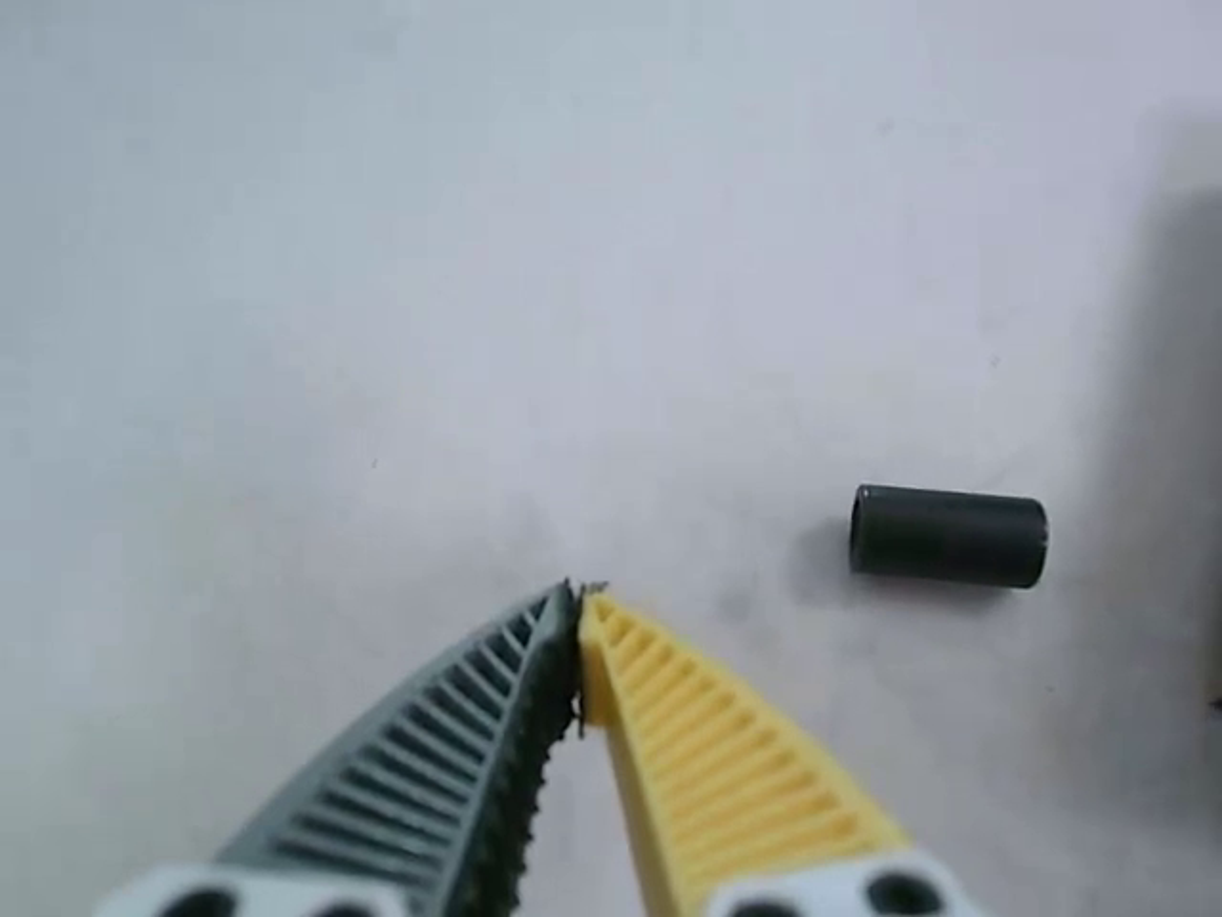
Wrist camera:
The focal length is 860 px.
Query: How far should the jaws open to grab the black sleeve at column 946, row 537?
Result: That'd be about 1.7 centimeters.
